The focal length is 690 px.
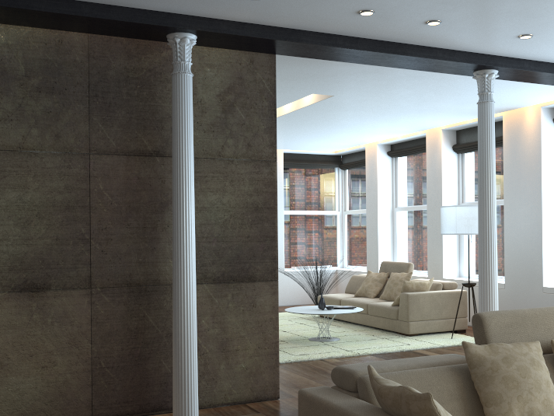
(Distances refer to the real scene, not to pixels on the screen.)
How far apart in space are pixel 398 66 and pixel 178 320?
3.02 m

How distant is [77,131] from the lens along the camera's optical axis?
16.9 feet

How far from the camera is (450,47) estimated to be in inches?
237

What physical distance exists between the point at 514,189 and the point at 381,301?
2.47m

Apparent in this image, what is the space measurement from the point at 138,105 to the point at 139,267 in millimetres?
1244

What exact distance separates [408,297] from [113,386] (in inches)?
192

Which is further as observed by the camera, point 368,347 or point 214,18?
point 368,347

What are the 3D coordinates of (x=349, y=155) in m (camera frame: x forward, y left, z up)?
(13.91, -1.46, 1.06)

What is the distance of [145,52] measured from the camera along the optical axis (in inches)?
212

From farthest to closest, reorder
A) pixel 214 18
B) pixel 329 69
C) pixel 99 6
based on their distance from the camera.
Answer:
pixel 329 69
pixel 214 18
pixel 99 6

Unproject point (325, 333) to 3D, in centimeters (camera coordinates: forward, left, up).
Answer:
(944, -66, -173)

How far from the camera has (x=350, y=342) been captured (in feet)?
28.2

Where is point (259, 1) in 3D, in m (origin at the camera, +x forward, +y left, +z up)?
(4.81, 0.12, 1.42)

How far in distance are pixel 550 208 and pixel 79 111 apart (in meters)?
6.32

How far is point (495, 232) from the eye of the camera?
6.38 metres

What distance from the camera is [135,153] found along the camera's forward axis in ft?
17.5

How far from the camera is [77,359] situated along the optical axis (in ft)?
16.7

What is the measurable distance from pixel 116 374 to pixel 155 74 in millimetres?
2325

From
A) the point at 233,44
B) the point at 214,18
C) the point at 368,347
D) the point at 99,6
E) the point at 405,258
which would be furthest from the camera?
the point at 405,258

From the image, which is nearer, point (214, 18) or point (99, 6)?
point (99, 6)

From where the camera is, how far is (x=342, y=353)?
7813 millimetres

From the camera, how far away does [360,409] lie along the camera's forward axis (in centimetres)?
310
